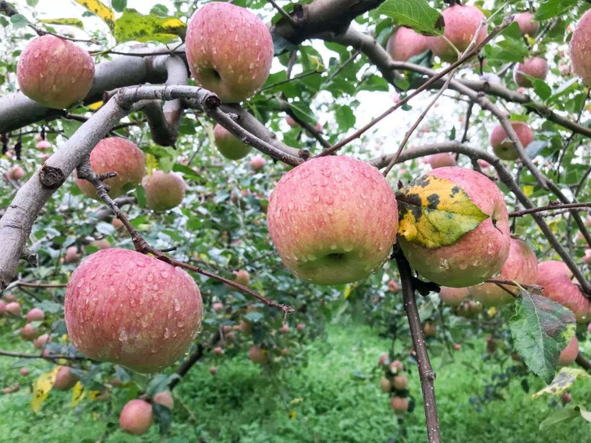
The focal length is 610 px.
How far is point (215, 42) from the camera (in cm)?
50.4
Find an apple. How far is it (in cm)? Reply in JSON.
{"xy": [132, 309], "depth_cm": 38.4}
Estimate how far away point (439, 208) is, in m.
0.363
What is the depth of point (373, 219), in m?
0.353
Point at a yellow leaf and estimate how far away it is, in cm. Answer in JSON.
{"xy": [436, 211], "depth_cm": 36.3}
